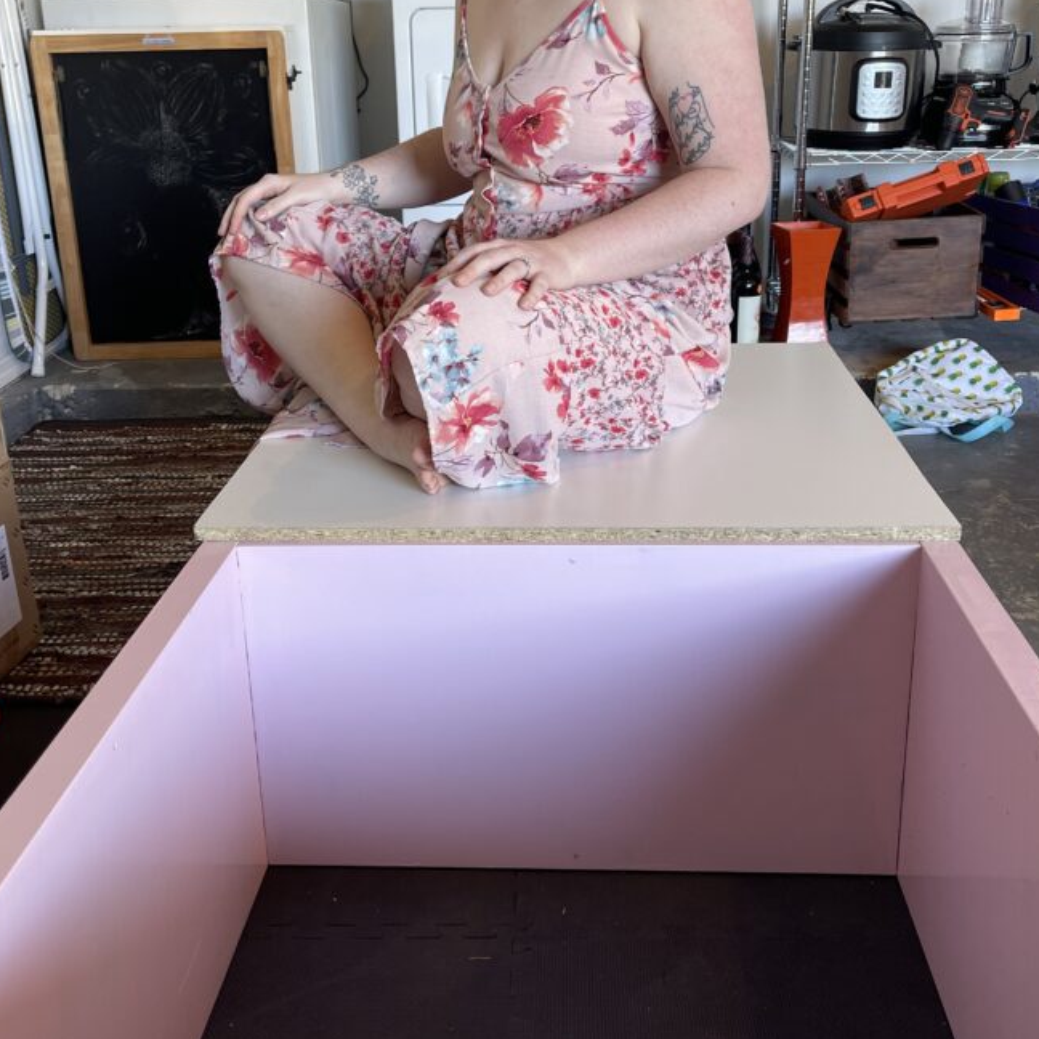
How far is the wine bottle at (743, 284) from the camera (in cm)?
308.2
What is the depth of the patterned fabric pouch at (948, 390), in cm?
273.0
